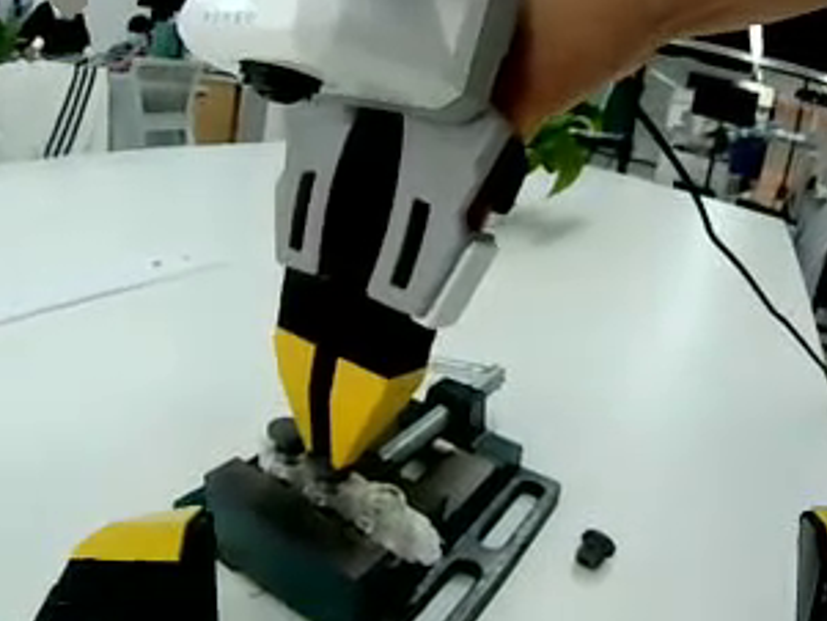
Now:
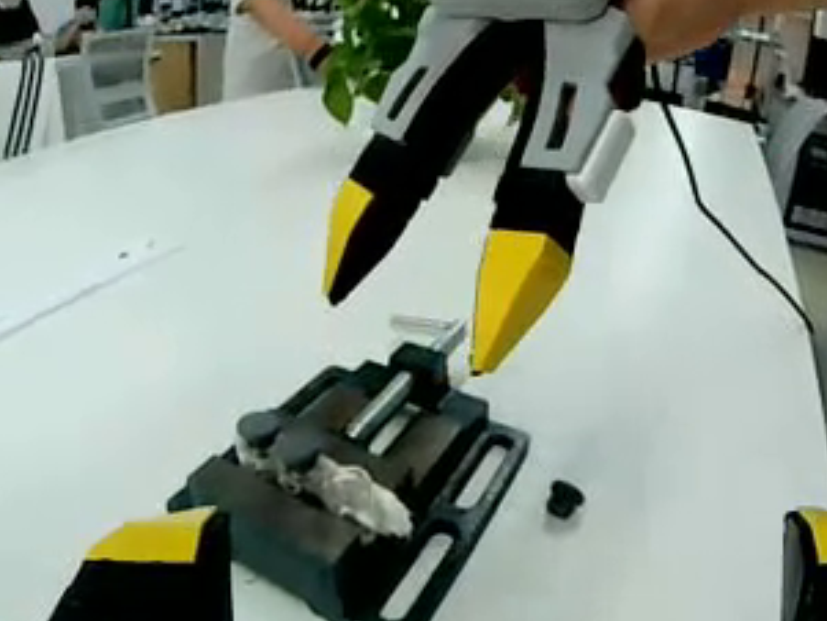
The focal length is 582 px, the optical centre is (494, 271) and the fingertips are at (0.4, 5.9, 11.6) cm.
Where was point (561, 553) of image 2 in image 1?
[588, 599]
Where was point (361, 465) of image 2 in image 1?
[396, 485]
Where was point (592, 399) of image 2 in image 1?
[626, 455]
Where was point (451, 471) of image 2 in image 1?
[481, 510]
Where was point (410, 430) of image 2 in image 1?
[442, 464]
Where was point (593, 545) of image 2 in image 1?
[621, 593]
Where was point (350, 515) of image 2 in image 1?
[376, 536]
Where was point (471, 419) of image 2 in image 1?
[504, 461]
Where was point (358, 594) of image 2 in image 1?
out of view
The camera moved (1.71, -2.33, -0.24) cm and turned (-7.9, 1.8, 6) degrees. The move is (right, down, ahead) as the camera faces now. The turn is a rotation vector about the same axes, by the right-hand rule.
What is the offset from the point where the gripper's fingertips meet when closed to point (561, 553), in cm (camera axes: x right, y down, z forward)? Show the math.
Match in image 1: (588, 599)
Lens distortion: too large to triangulate
Depth by eye ≈ 25.8 cm
Right of the camera ≈ 3.3 cm
Down from the camera ≈ 13.7 cm
From the fingertips = (right, down, depth) − fingertips = (3.3, 13.7, 25.8) − (0.4, 5.9, 11.6) = (2.9, 7.8, 14.2) cm
Between the fingers? no
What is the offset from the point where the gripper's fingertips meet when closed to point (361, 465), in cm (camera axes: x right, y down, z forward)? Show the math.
Match in image 1: (396, 485)
Lens distortion: small
Corrected for the turn = (396, 485) rotated by (7.9, -1.8, -6) degrees = (400, 408)
Shift in y = 408 − 465 = -57 px
Pixels from centre = 408 − 271 = 137 px
Depth = (focal length × move down − pixels from centre × move ahead) / shift = (582 × (-2.33) − 137 × (-0.24)) / (-57) = (-1356.06 − (-32.88)) / (-57) = -1323.18 / (-57) = 23.2 cm
Right of the camera ≈ -5.7 cm
Down from the camera ≈ 8.3 cm
From the fingertips = (right, down, depth) − fingertips = (-5.7, 8.3, 23.2) − (0.4, 5.9, 11.6) = (-6.1, 2.4, 11.6) cm
Between the fingers? no
